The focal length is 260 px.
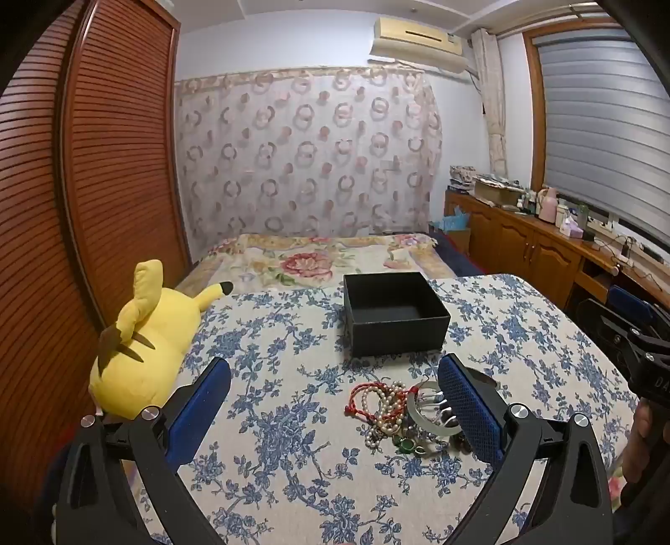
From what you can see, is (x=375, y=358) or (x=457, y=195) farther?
(x=457, y=195)

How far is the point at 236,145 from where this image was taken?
1783 mm

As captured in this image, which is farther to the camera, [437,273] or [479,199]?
[479,199]

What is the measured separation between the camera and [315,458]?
0.204 meters

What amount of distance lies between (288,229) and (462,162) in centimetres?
176.7

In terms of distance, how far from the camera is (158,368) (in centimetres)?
43.9

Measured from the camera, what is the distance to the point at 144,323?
49.2cm

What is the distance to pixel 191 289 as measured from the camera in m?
0.943

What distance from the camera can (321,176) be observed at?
2014 mm

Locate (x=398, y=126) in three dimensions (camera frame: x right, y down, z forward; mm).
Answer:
(543, -1350, 1847)

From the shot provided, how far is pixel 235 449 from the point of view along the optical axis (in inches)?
8.09

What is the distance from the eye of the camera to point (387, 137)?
189.4cm

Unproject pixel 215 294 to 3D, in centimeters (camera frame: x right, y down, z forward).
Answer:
(-34.9, 2.7, 69.9)

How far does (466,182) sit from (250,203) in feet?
6.172

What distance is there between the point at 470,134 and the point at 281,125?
172.6 cm

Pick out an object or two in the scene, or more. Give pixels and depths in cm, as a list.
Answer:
- yellow plush toy (142, 348): 44.0 cm
- plain black box (394, 313): 40.8 cm
- white tablecloth (293, 461): 20.0 cm

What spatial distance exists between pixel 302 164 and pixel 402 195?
906 millimetres

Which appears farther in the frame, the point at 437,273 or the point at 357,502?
the point at 437,273
